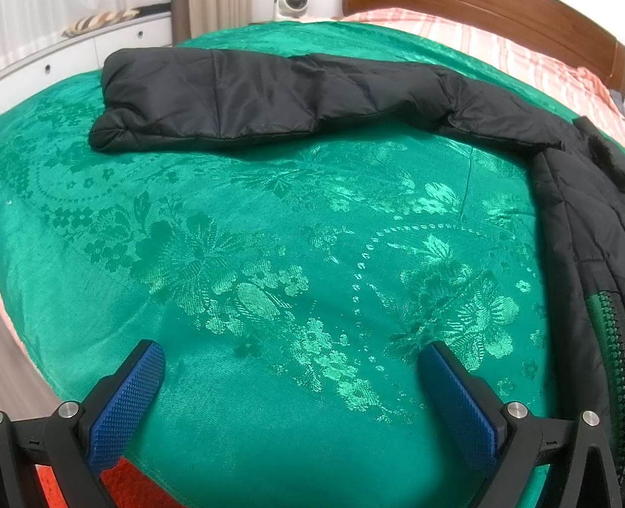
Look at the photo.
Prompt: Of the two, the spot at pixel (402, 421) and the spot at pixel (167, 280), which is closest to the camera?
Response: spot at pixel (402, 421)

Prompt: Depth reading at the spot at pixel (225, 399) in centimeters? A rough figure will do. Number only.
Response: 9

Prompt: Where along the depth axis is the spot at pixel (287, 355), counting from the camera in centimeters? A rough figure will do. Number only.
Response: 10

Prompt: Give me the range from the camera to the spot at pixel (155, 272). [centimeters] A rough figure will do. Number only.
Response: 12

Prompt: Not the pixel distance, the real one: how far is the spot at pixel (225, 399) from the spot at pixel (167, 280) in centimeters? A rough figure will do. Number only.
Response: 5

